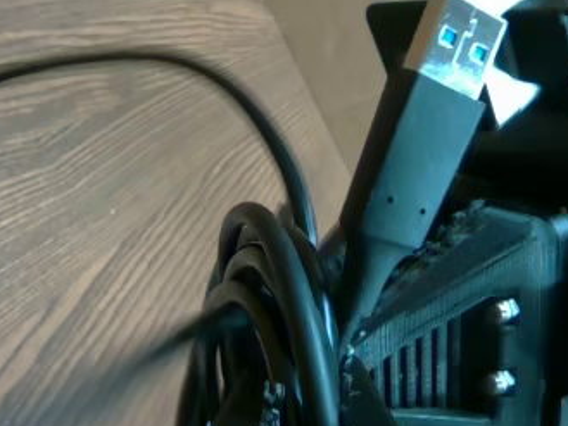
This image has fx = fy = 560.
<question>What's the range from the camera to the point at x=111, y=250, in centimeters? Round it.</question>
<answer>About 40cm</answer>
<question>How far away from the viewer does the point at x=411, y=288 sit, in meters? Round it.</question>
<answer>About 0.13m</answer>
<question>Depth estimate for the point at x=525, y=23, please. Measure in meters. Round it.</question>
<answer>About 0.13m</answer>
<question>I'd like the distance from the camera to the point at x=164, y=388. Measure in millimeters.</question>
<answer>About 405mm</answer>
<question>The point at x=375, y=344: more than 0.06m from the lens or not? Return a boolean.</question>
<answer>True</answer>
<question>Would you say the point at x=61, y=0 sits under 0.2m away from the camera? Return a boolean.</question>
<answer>False</answer>
